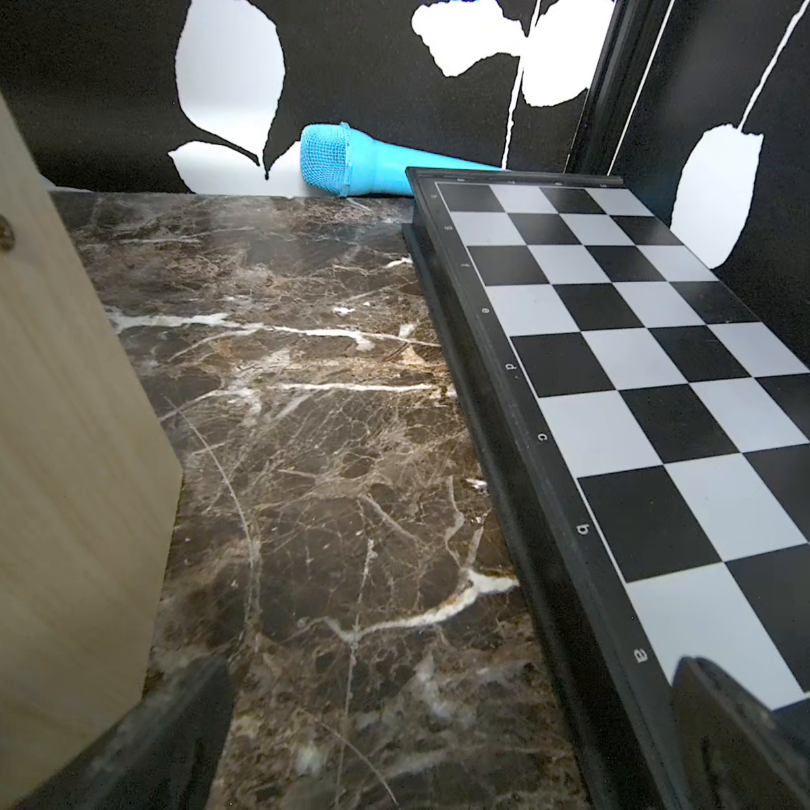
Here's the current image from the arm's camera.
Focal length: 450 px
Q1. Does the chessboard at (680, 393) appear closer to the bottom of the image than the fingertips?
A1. No.

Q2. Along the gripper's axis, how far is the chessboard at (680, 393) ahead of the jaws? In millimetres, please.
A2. 133 millimetres along the approach axis.

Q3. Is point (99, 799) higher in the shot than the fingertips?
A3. No.

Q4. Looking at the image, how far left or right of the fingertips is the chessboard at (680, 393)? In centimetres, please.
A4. 10.9 centimetres right, approximately.

